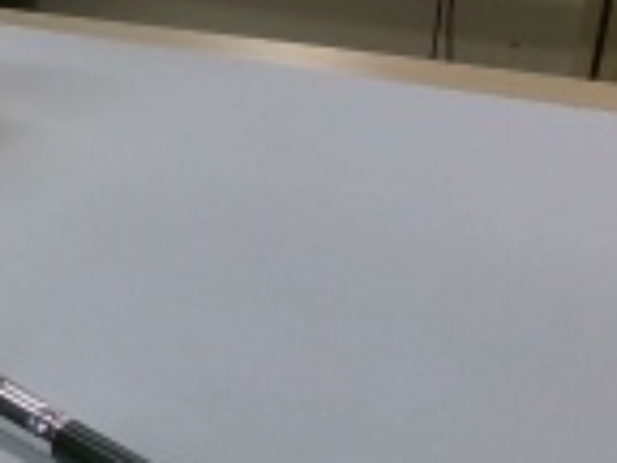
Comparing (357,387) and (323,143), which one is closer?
(357,387)

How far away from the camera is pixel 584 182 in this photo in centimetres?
40.7

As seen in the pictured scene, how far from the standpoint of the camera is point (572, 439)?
0.263 metres

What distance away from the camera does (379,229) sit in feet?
1.202

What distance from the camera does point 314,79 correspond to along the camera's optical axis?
515 millimetres

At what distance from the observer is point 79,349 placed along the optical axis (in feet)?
0.949

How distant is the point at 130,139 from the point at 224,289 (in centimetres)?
14.5

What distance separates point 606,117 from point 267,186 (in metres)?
0.174

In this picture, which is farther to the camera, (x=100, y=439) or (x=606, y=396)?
(x=606, y=396)

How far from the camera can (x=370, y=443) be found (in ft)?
0.841

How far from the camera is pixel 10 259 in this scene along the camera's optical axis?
339 millimetres

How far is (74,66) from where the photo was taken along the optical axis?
0.535 m

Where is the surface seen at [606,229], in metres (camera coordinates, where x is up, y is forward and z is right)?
(0.000, 0.370, 0.108)

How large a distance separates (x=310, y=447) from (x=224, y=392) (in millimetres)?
34

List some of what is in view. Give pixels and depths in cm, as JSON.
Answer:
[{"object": "makeup brush", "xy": [87, 447], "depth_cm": 23.3}]

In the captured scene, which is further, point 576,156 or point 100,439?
point 576,156

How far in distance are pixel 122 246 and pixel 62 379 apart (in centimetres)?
8.5

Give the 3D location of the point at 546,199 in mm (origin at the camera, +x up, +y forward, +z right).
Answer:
(12, 393, 92)
